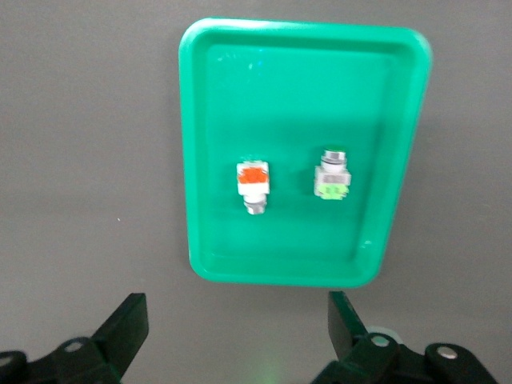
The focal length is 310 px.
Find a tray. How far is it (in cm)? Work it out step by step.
Position in the image: (304, 80)
Endpoints: (291, 285), (306, 22)
Size in the image = √((306 - 291)² + (285 - 22)²) = 263 px
Physical size ≈ 33.1 cm
Depth = focal length · physical size / size in the image = 310 · 33.1 / 263 = 39.0 cm
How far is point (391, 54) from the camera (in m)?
0.338
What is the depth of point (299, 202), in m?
0.420
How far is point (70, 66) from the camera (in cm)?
35.2
